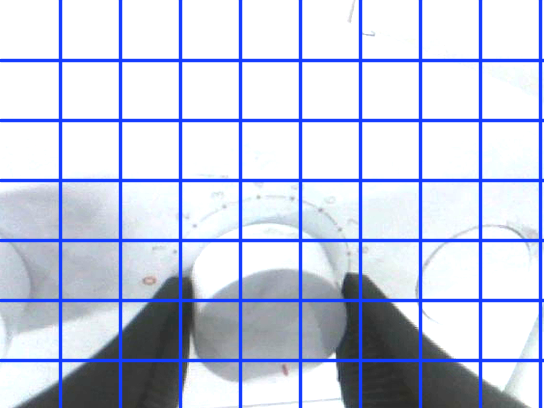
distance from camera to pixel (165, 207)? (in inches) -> I'd estimate 4.1 inches.
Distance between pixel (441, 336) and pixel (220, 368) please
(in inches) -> About 2.8 inches, straight-line.
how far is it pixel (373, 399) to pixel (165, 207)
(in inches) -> About 2.2 inches apart.
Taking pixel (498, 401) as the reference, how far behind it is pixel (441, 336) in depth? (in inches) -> My estimate is 2.8 inches.
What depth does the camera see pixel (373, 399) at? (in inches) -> That's 3.6 inches.
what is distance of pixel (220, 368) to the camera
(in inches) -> It's about 4.2 inches away.
